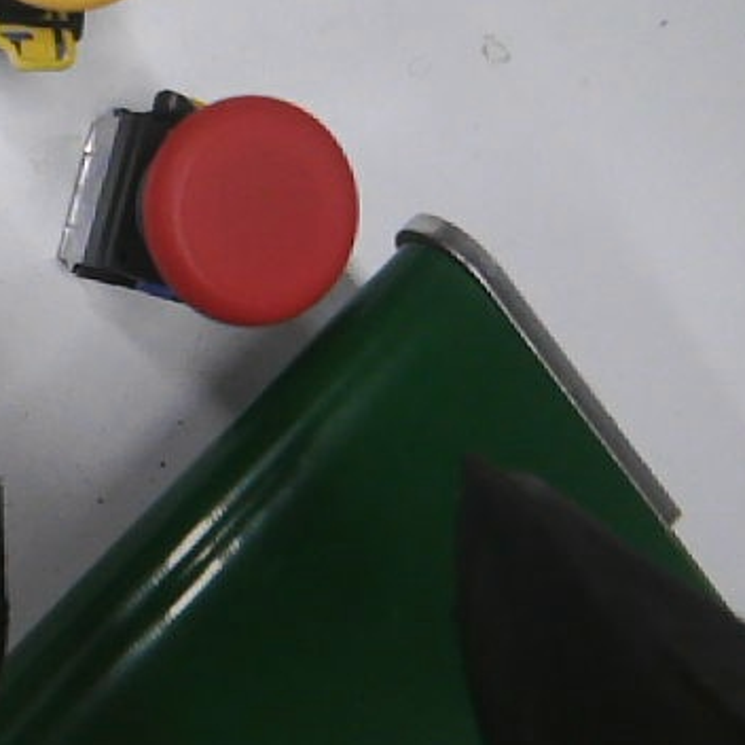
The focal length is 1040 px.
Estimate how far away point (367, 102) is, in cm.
25.9
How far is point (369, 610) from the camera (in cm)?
19.1
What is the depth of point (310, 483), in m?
0.184
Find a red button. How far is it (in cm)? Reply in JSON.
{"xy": [250, 187], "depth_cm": 17.0}
